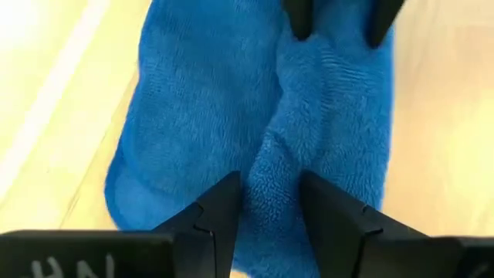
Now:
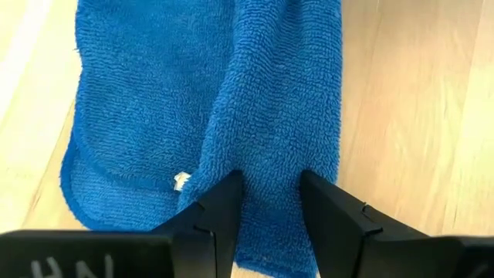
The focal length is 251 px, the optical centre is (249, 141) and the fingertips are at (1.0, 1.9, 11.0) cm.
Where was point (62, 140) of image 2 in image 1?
[108, 144]
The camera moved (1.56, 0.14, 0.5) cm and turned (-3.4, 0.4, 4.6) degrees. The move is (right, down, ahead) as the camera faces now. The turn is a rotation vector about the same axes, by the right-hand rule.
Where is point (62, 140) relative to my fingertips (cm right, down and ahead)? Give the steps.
Same point in image 1: (108, 144)
Lens distortion: small
Corrected for the turn = (108, 144) rotated by (3.4, -0.4, -4.6) degrees = (106, 141)
Parallax in x = 106 − 62 = 44 px
Pixels from centre = 106 − 249 = -143 px
Depth = (focal length × move right − pixels from centre × move ahead) ÷ parallax = (251 × 1.56 − (-143) × 0.5) ÷ 44 = (391.56 − (-71.5)) ÷ 44 = 463.06 ÷ 44 = 10.5 cm
Right of the camera = (x − centre x) × depth ÷ focal length = (62 − 249) × 10.5 ÷ 251 = -7.8 cm
Down from the camera = (y − centre y) × depth ÷ focal length = (140 − 141) × 10.5 ÷ 251 = 0.0 cm
Offset = (right, down, depth) − fingertips = (-7.8, 0.0, 10.5) − (1.0, 1.9, 11.0) = (-8.8, -1.9, -0.5) cm
Is that point where the fingertips would close? no
